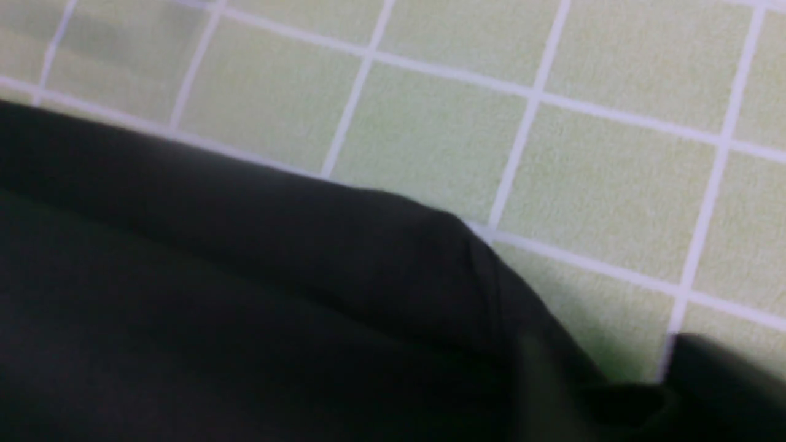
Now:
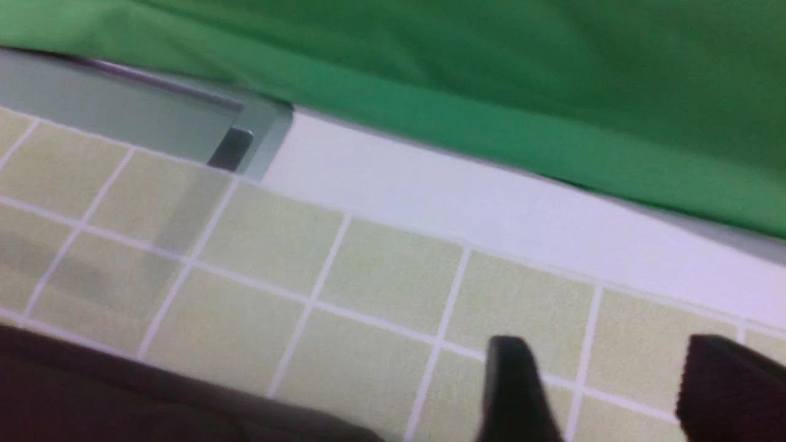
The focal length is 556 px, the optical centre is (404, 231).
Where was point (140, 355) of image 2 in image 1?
[173, 125]
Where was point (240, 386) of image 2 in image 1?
[292, 155]
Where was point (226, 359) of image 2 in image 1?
[273, 125]
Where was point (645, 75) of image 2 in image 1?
out of view
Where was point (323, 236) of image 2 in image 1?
out of view
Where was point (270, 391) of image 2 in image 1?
[328, 161]
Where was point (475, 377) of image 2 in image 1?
[584, 136]
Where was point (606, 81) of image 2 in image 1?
out of view
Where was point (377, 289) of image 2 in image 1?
[454, 32]
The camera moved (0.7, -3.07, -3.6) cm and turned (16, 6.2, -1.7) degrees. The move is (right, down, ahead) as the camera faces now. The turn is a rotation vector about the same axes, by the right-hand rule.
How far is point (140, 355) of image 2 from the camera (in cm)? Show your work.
Match in image 1: (173, 125)
Lens distortion: small
With the camera's turn undone = (173, 125) rotated by (-16, -6.2, 1.7) degrees = (104, 272)
Parallax in y = 272 - 355 = -83 px
Pixels from centre = 272 - 231 = 41 px
Depth = (focal length * move down - pixels from centre * move ahead) / parallax = (556 * (-3.07) - 41 * (-3.6)) / (-83) = (-1706.92 - (-147.6)) / (-83) = -1559.32 / (-83) = 18.8 cm
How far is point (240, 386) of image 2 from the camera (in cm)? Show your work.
Match in image 1: (292, 155)
Lens distortion: small
With the camera's turn undone = (292, 155) rotated by (-16, -6.2, 1.7) degrees = (227, 307)
Parallax in y = 307 - 386 = -79 px
Pixels from centre = 307 - 231 = 76 px
Depth = (focal length * move down - pixels from centre * move ahead) / parallax = (556 * (-3.07) - 76 * (-3.6)) / (-79) = (-1706.92 - (-273.6)) / (-79) = -1433.32 / (-79) = 18.1 cm
